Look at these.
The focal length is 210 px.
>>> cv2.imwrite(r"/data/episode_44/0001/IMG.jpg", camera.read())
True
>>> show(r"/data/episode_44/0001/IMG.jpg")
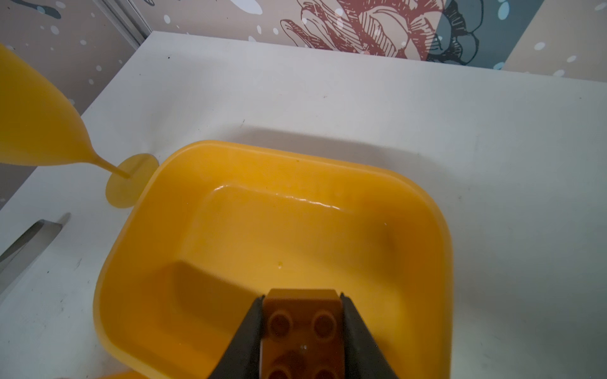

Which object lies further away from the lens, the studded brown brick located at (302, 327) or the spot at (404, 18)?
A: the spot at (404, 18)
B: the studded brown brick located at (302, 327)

A

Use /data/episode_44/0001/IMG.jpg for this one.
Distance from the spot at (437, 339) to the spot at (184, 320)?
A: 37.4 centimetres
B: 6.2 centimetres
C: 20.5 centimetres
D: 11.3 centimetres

C

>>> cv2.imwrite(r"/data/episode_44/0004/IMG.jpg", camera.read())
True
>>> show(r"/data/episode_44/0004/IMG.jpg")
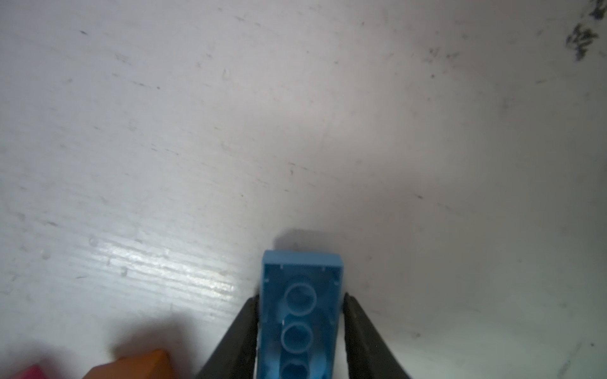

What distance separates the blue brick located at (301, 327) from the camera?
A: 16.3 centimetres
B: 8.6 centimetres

B

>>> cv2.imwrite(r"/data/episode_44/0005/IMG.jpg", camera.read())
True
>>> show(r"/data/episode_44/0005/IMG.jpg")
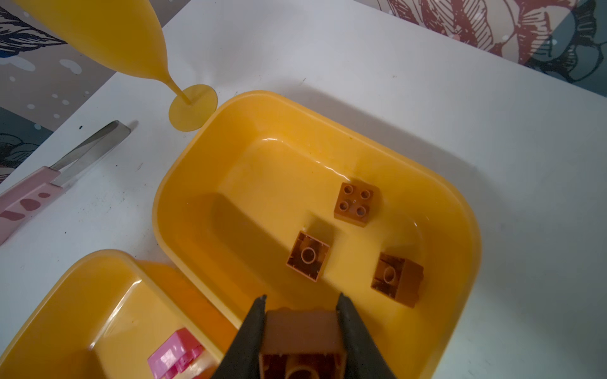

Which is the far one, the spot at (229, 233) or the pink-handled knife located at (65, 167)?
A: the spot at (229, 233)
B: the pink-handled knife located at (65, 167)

B

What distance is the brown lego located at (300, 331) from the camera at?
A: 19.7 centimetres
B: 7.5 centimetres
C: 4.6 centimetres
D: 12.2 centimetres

B

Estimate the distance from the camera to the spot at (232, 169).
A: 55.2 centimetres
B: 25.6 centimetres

B

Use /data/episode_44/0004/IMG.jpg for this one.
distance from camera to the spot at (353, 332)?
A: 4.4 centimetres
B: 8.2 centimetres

B

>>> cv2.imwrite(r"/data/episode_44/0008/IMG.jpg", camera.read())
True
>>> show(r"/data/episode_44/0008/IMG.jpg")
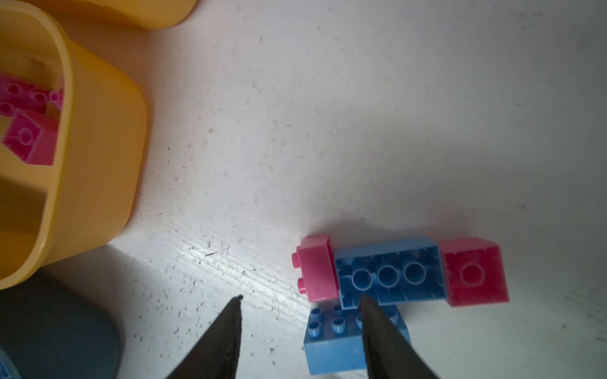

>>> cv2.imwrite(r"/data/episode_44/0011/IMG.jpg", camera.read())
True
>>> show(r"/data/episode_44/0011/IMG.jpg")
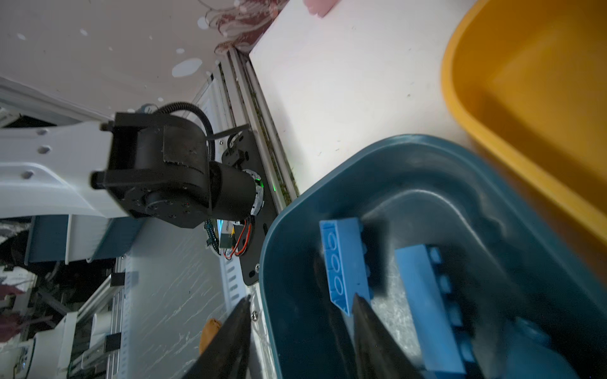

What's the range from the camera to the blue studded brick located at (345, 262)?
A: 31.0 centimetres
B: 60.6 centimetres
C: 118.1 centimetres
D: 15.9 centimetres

D

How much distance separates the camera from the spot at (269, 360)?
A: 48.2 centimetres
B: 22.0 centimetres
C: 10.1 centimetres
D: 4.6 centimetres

B

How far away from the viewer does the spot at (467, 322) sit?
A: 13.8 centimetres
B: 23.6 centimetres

A

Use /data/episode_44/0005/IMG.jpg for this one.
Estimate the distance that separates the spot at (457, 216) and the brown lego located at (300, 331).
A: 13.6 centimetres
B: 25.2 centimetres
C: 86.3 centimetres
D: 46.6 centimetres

A

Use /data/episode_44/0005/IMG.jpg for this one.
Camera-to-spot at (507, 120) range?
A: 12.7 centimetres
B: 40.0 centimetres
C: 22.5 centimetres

C

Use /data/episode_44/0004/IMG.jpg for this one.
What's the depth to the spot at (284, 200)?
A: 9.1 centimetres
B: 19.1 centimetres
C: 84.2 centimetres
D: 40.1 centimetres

A

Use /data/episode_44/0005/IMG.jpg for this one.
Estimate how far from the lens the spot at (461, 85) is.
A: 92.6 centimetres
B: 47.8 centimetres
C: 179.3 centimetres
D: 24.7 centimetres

D

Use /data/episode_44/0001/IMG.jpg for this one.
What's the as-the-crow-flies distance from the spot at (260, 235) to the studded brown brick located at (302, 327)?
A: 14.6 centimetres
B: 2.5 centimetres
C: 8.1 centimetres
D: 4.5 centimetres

A

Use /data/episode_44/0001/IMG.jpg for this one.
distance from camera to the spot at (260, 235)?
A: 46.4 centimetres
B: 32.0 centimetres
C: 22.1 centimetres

C

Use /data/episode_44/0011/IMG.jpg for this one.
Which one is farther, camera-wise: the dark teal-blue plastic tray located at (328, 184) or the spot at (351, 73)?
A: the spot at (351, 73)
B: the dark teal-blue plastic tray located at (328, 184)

A

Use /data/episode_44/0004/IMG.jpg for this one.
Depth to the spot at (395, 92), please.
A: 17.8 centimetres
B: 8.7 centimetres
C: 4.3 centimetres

B

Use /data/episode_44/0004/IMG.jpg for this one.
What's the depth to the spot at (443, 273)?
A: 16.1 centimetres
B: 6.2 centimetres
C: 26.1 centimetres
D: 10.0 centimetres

D

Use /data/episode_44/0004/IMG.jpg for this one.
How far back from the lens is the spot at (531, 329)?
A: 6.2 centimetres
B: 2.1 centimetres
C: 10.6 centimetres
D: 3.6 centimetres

C

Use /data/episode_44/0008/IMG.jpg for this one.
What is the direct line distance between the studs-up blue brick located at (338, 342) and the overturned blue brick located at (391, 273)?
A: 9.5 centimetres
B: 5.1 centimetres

B

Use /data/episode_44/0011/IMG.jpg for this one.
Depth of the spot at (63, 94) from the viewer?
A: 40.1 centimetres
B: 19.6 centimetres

A

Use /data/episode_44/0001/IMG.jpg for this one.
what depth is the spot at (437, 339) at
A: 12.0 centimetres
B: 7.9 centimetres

A

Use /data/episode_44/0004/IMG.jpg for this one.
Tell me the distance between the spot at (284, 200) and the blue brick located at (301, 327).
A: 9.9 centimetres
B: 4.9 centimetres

B

